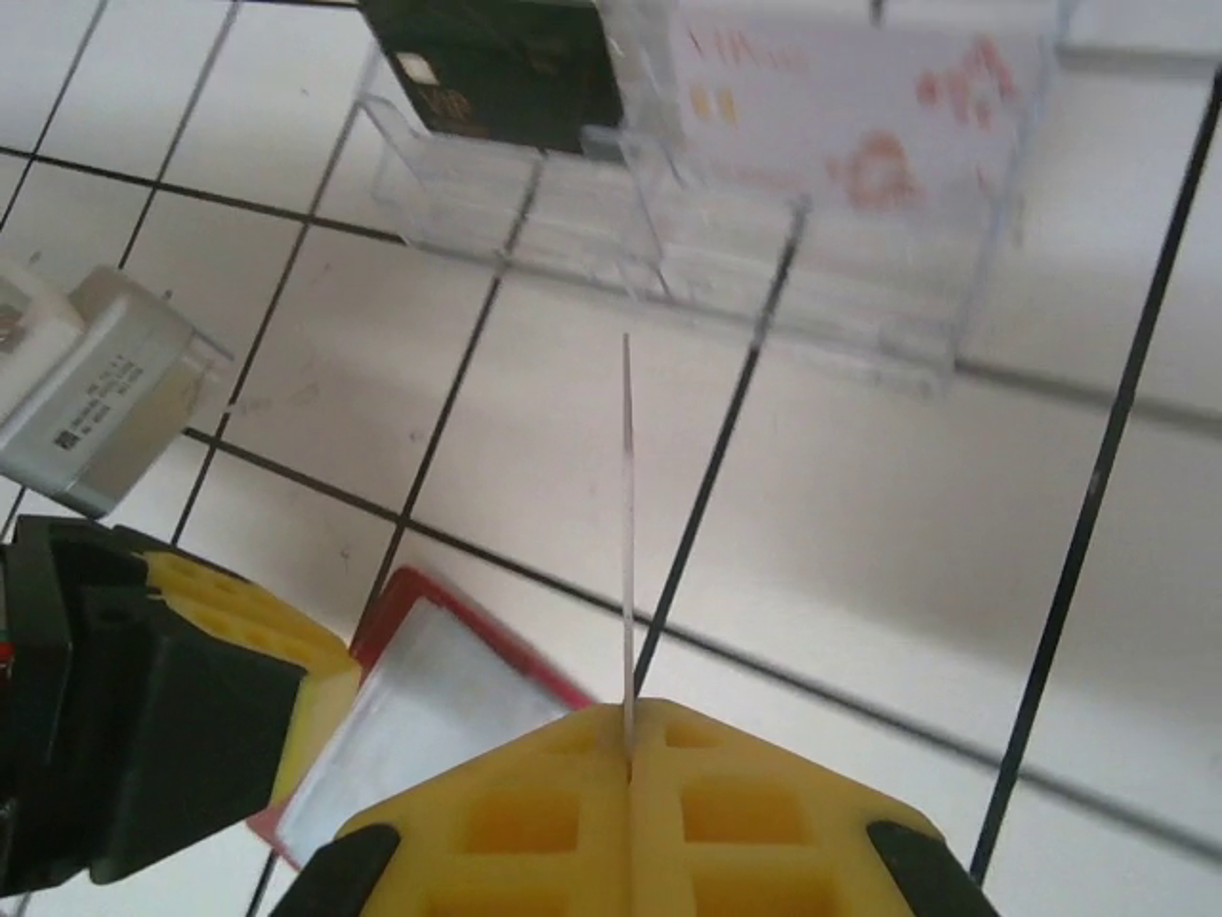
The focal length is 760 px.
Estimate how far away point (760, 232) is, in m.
0.243
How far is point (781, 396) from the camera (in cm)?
23.0
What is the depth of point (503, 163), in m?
0.284
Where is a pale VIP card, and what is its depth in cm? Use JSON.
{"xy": [863, 115], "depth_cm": 18.3}
